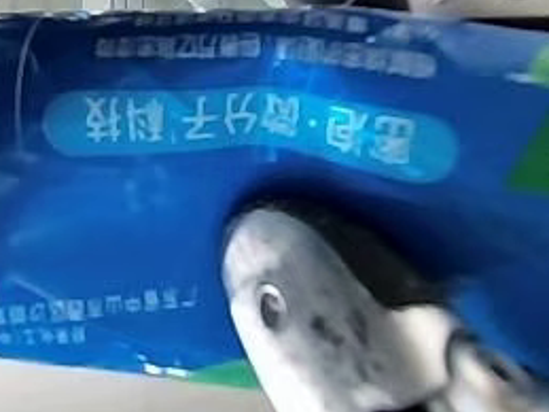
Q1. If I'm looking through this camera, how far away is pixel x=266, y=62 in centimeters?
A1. 9.2cm

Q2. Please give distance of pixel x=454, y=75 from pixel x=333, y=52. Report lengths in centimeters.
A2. 1.5cm

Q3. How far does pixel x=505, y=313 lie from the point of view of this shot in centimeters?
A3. 8.8cm

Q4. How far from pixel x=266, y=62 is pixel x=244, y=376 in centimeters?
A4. 4.3cm

